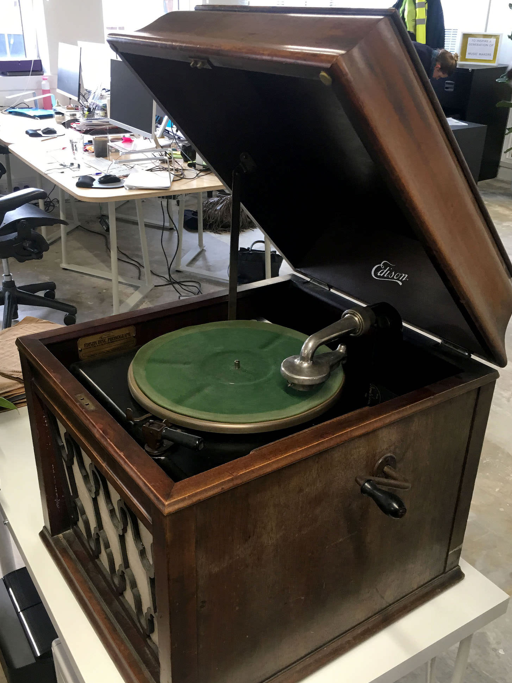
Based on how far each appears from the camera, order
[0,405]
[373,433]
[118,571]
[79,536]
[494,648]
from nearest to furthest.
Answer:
[373,433] → [118,571] → [79,536] → [0,405] → [494,648]

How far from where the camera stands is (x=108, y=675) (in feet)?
2.54

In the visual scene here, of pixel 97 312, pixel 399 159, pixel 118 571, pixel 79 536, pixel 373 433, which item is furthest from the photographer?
pixel 97 312

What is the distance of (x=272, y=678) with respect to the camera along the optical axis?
759 mm

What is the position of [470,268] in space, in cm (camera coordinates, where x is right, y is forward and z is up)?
(24, 68, 8)

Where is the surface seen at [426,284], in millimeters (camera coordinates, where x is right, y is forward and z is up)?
(238, 860, 79)

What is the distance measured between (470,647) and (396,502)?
1.15 meters

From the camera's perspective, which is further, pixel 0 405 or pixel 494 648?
pixel 494 648

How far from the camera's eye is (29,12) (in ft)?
16.4

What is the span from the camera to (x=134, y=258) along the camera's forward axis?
426cm

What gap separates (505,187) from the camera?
6.20m

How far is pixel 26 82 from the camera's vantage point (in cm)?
502

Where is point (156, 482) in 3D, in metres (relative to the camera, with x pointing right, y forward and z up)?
(-0.10, 0.58, -0.14)

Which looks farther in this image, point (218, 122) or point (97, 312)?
point (97, 312)

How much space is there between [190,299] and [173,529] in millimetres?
526

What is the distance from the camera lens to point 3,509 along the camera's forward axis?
1.07m

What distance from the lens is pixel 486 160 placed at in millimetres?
6239

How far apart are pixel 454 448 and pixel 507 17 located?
258 inches

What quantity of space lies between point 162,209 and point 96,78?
1.05 meters

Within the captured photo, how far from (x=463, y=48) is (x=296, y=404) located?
661cm

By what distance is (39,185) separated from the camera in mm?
4445

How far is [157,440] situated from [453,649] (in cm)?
139
